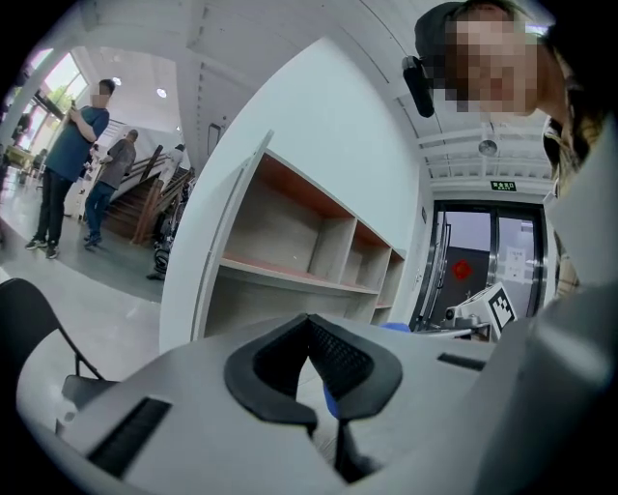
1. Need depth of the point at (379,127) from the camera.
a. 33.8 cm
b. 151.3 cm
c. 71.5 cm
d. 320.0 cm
c
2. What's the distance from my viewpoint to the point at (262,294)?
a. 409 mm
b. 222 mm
a
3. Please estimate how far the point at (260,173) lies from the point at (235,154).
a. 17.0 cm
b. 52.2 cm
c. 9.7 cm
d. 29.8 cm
c
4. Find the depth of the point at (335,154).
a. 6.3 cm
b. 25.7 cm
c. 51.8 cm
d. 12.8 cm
c
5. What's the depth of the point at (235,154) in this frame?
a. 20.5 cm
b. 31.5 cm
b
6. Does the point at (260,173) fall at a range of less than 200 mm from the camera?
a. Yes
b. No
b
